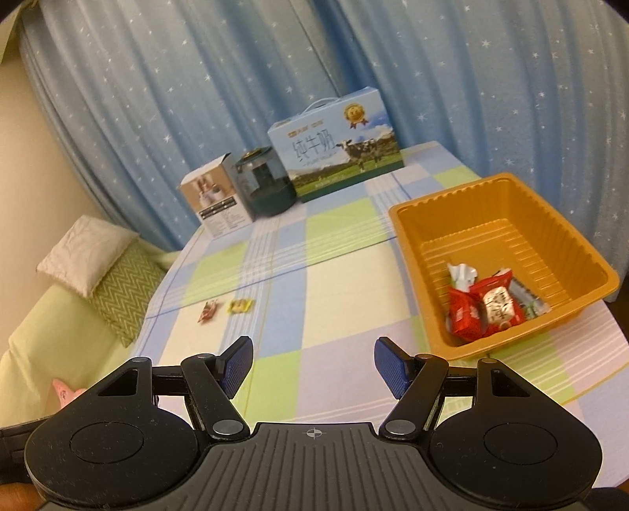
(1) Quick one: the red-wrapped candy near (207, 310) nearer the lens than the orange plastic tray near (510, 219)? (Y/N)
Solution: N
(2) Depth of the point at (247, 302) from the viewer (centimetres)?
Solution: Somewhere near 50.7 centimetres.
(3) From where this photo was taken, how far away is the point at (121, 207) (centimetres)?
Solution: Estimated at 137.9 centimetres.
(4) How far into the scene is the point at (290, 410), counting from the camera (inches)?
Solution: About 12.5 inches from the camera.
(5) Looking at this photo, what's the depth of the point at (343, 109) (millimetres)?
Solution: I'd say 590 millimetres.
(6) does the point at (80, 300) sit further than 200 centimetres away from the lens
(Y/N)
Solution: N
